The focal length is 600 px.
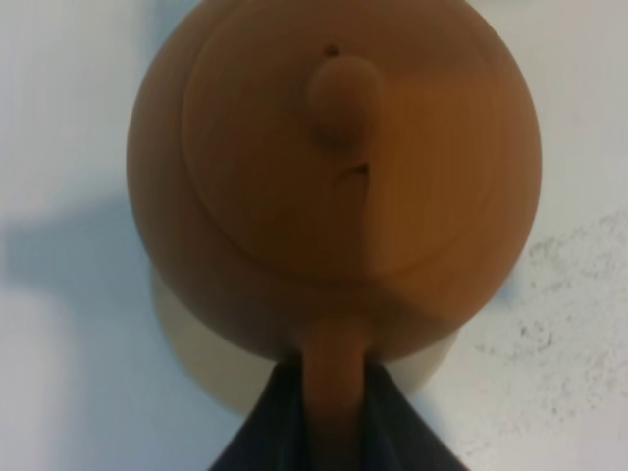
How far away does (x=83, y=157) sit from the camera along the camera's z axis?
0.22 metres

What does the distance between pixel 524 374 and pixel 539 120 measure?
0.284ft

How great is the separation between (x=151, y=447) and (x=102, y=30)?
0.504ft

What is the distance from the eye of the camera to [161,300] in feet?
0.71

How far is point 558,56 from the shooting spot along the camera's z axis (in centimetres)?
20.5

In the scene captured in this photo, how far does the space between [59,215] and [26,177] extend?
0.02 metres

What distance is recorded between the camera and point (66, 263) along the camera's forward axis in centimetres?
22.1

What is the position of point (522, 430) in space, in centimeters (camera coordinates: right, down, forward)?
(7.1, 6.7, 20.5)

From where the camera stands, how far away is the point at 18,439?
221 millimetres

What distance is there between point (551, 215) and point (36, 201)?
0.606ft

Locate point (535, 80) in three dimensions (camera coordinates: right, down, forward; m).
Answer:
(0.076, -0.052, 0.206)

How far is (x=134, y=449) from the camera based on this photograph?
217 millimetres

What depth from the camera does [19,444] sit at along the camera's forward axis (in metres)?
0.22

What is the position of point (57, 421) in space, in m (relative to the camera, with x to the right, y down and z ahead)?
(-0.093, 0.068, 0.219)

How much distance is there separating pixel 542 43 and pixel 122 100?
0.493ft

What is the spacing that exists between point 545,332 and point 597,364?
0.02 metres

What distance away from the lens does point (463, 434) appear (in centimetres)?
20.7

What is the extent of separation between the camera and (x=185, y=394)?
0.21 meters
